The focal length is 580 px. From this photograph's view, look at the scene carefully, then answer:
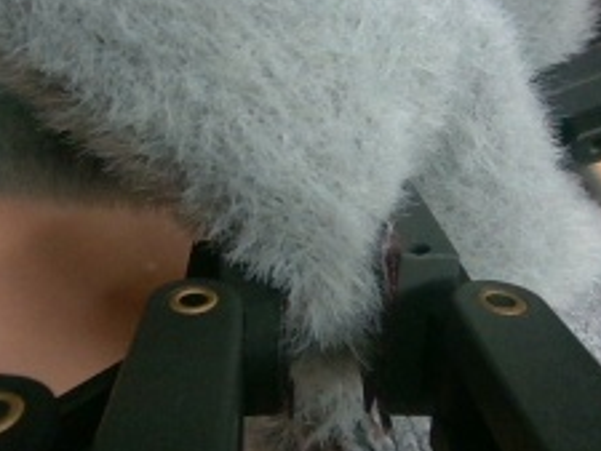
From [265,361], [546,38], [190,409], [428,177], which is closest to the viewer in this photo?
[190,409]

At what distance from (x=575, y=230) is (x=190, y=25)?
0.076 metres

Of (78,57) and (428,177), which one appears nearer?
(78,57)

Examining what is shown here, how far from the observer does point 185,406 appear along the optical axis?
5.5cm

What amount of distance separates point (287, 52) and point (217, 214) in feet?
0.080

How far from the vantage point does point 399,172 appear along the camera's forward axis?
0.087 metres

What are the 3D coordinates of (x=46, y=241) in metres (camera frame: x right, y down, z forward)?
(-0.081, 0.005, 0.180)

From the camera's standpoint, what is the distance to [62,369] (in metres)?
0.170

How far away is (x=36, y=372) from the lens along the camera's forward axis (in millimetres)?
167

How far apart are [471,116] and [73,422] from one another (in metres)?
0.073

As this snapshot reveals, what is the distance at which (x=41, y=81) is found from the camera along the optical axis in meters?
0.072

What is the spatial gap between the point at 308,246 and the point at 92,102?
0.115 ft

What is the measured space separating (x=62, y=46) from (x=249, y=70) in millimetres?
24

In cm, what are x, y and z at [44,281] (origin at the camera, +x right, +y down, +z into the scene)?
(-8.0, 1.7, 17.6)

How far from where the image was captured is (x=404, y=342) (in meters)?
0.082

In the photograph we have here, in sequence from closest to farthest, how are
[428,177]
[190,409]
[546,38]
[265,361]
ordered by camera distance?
[190,409] < [265,361] < [428,177] < [546,38]

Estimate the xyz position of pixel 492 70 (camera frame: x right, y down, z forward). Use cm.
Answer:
(3.1, -2.5, 9.4)

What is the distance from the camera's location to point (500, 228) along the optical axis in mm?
101

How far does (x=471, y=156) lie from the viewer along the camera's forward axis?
0.097 m

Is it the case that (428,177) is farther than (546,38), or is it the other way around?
(546,38)

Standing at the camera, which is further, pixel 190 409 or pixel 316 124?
pixel 316 124

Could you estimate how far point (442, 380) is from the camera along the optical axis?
7.6cm
